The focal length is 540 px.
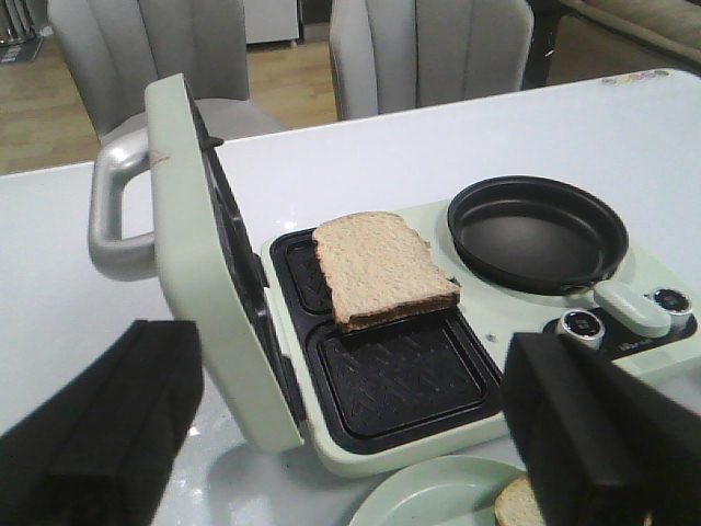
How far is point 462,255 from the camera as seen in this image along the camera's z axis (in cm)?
49.6

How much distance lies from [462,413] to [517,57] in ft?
3.517

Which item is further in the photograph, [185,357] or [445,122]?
[445,122]

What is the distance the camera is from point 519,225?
55.2cm

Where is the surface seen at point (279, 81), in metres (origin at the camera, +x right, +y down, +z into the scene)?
(-0.367, -0.817, 2.784)

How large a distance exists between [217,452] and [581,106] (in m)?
0.757

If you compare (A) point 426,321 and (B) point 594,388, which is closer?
(B) point 594,388

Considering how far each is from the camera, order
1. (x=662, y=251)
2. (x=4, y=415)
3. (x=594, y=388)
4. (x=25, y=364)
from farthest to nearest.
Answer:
1. (x=662, y=251)
2. (x=25, y=364)
3. (x=4, y=415)
4. (x=594, y=388)

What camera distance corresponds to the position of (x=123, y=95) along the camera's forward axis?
1.458 m

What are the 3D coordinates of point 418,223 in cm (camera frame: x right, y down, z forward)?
(6.9, -1.8, 55.0)

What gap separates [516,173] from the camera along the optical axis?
2.390 ft

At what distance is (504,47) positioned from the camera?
1256 millimetres

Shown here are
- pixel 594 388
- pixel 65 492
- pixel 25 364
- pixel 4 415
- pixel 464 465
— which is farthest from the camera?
pixel 25 364

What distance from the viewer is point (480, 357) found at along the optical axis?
41.6 cm

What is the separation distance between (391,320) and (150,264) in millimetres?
228

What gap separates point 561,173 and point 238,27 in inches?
41.24

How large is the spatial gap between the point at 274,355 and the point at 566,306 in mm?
264

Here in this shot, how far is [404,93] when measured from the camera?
1.343 metres

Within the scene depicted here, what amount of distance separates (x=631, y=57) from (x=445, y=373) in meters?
1.455

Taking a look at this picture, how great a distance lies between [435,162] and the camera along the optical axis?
0.751m

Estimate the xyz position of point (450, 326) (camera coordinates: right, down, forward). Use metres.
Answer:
(0.081, 0.070, 0.442)

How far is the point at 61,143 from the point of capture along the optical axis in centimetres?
231.1

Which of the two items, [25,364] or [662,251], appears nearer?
[25,364]
